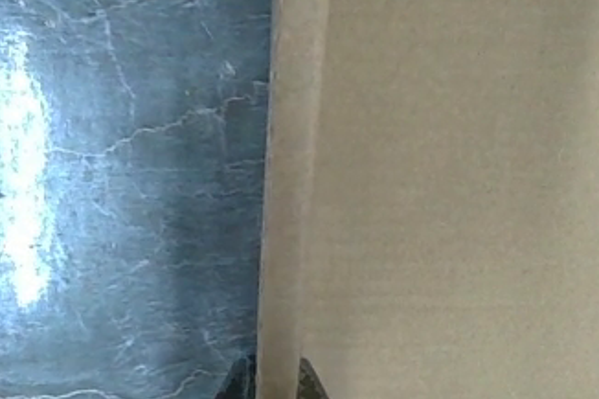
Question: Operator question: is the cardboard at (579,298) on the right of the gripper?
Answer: yes

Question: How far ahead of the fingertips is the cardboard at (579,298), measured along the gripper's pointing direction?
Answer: Roughly 0.7 inches.

